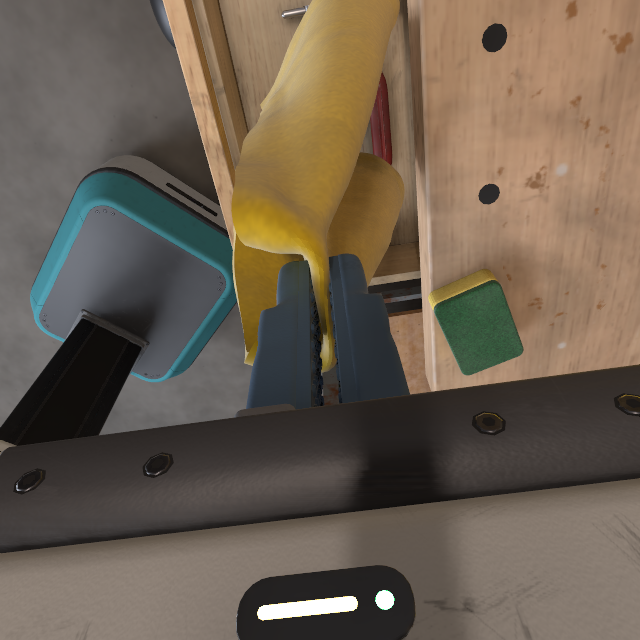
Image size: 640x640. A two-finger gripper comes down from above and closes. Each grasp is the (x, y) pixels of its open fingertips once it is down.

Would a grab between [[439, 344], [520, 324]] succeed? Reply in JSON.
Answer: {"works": true}

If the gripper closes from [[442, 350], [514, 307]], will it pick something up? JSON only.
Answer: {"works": true}

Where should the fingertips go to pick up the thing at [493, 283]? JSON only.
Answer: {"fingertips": [[432, 335], [515, 301]]}

